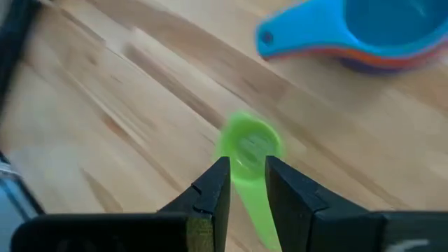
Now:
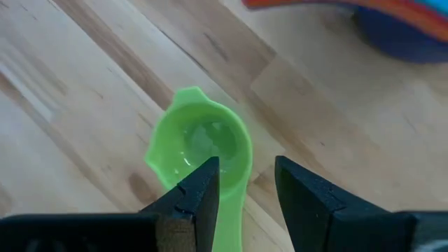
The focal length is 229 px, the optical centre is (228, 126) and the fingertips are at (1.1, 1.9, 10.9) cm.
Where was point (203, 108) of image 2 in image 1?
[247, 123]
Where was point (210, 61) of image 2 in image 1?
[246, 94]
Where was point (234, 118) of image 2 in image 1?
[268, 129]
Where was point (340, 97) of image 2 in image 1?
[341, 107]
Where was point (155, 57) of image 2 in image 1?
[210, 96]
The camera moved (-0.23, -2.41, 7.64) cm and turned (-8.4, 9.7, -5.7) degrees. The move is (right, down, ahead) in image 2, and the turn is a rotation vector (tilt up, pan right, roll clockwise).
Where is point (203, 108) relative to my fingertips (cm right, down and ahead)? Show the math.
Match in image 1: (247, 123)
Lens distortion: small
With the camera's turn undone = (247, 123) rotated by (8.4, -9.7, 5.7) degrees = (210, 89)
Shift in y = 89 − 108 = -19 px
Pixels from centre = 89 − 126 = -37 px
Depth = (focal length × move down − pixels from centre × move ahead) ÷ shift = (229 × (-2.41) − (-37) × 7.64) ÷ (-19) = (-551.89 − (-282.68)) ÷ (-19) = -269.21 ÷ (-19) = 14.2 cm
Right of the camera = (x − centre x) × depth ÷ focal length = (203 − 228) × 14.2 ÷ 229 = -1.6 cm
Down from the camera = (y − centre y) × depth ÷ focal length = (108 − 126) × 14.2 ÷ 229 = -1.1 cm
From the fingertips = (right, down, depth) − fingertips = (-1.6, -1.1, 14.2) − (1.1, 1.9, 10.9) = (-2.7, -3.0, 3.3) cm
Would the fingertips close on that exact spot? no
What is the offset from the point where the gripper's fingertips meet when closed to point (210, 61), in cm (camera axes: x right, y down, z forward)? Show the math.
Match in image 1: (246, 94)
Lens distortion: small
With the camera's turn undone = (246, 94) rotated by (8.4, -9.7, 5.7) degrees = (212, 59)
Shift in x = 212 − 210 = 2 px, too small to triangulate
Depth by eye ≈ 16.8 cm
Right of the camera = (x − centre x) × depth ÷ focal length = (210 − 228) × 16.8 ÷ 229 = -1.3 cm
Down from the camera = (y − centre y) × depth ÷ focal length = (61 − 126) × 16.8 ÷ 229 = -4.8 cm
From the fingertips = (right, down, depth) − fingertips = (-1.3, -4.8, 16.8) − (1.1, 1.9, 10.9) = (-2.4, -6.7, 5.9) cm
Would the fingertips close on that exact spot? no
